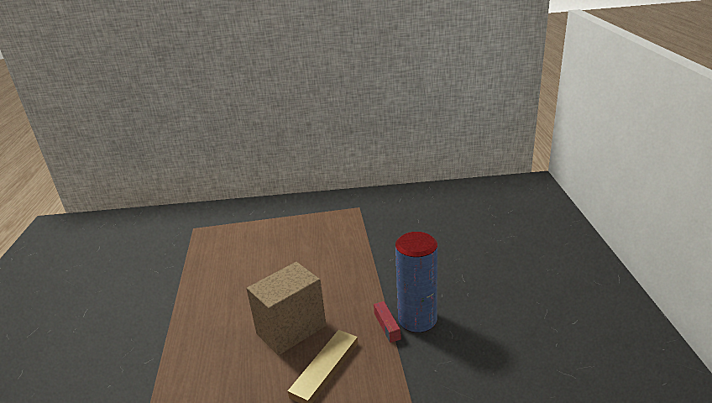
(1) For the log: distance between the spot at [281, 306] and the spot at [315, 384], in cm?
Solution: 10.3 centimetres.
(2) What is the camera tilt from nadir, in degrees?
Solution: 60°.
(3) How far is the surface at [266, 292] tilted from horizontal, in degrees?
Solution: 0°.
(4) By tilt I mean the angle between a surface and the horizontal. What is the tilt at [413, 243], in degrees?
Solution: 0°.
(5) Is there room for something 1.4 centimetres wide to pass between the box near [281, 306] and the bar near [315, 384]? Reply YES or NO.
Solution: YES.
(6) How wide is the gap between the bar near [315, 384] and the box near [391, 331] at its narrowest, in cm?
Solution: 3.9 centimetres.
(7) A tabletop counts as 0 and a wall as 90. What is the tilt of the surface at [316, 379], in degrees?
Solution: 0°.
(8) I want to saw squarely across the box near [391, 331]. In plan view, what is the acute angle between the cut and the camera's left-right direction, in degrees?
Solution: 16°.
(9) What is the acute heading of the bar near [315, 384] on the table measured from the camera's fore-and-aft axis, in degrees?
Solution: 33°.
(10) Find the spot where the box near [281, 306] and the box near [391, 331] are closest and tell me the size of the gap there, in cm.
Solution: 7.0 centimetres.
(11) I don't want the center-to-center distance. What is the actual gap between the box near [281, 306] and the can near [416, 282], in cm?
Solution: 10.0 centimetres.
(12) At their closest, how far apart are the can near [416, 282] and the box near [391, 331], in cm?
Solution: 0.9 centimetres.
